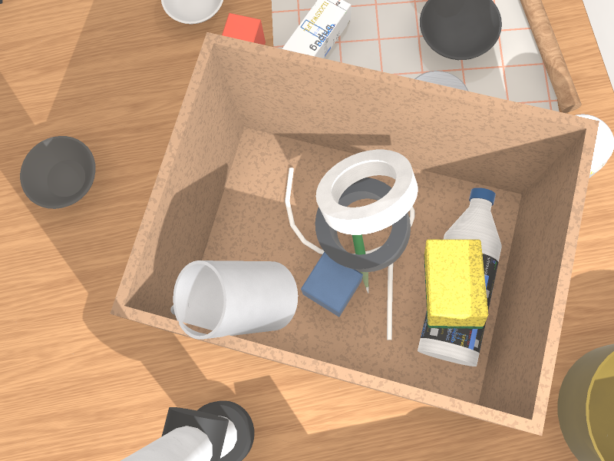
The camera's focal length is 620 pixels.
**Question:** Compared with the sponge near (x=455, y=283), is the mug near (x=245, y=296) farther from the camera? Yes or no?
**Answer:** no

**Question:** need distance the mug near (x=245, y=296) to the sponge near (x=455, y=283)
Use centimetres.
**Answer:** approx 24.2cm

**Question:** Answer this for the image: the spot at pixel (x=443, y=318) closer to the camera than the spot at pixel (x=212, y=176)? Yes or no?
**Answer:** yes

**Question:** What's the 3D distance the spot at pixel (x=576, y=459) to the spot at pixel (x=443, y=318), in centimetres?
**Answer:** My estimate is 26.1cm.

